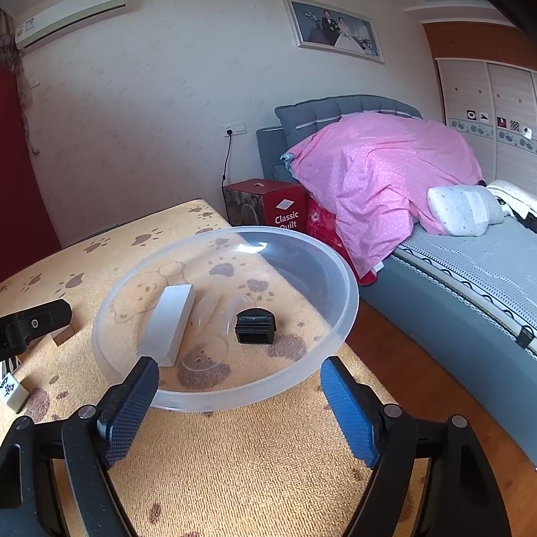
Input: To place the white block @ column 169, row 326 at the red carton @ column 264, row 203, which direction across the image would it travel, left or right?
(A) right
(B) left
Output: (A) right
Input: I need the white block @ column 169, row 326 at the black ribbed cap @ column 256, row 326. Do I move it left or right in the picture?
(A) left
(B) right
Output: (B) right
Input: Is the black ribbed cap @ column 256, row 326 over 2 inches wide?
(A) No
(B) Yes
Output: (A) No
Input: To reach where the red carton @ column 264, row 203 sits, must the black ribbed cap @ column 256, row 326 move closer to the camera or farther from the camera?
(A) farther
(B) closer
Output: (A) farther
